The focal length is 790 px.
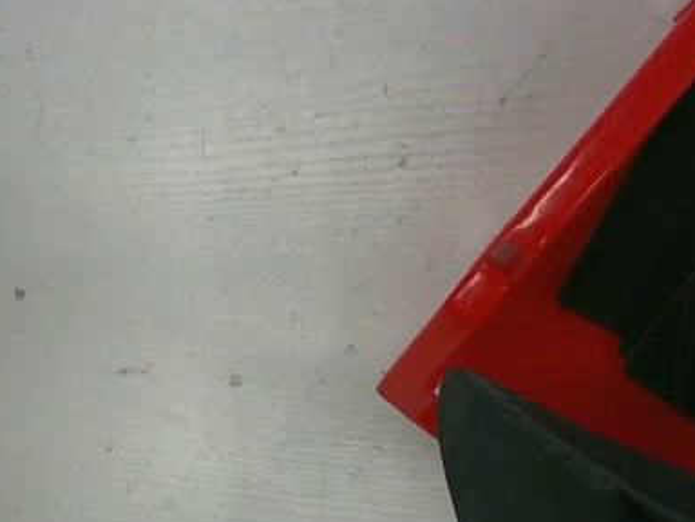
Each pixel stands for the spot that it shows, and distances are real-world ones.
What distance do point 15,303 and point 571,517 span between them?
0.252 meters

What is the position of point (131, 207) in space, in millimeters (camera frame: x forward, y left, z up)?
(286, 81, 20)

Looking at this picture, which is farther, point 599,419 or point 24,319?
point 24,319

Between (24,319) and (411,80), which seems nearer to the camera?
(411,80)

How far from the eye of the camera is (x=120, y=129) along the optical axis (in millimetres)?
285

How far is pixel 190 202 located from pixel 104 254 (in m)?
0.040

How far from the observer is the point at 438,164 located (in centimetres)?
26.8

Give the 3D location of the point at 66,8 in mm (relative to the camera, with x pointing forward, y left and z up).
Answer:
(287, 106, 96)

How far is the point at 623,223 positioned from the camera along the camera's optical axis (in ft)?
0.826

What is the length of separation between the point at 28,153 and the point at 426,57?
0.153m

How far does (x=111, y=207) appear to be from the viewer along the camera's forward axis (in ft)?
0.942

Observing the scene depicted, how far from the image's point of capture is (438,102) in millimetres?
267

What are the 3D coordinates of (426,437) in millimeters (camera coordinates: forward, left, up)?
(271, -26, -60)

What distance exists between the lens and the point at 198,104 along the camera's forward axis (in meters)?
0.280

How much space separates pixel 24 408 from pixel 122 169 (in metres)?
0.103

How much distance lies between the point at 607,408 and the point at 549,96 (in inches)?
3.90

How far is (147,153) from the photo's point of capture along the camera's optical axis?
0.284m

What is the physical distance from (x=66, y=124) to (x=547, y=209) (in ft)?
0.613

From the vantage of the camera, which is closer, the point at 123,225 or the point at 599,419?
the point at 599,419

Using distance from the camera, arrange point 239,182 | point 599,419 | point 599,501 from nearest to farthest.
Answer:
point 599,501 → point 599,419 → point 239,182

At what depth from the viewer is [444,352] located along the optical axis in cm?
20.6

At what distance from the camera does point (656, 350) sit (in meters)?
0.250

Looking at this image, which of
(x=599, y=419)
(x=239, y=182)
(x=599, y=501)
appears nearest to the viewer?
(x=599, y=501)
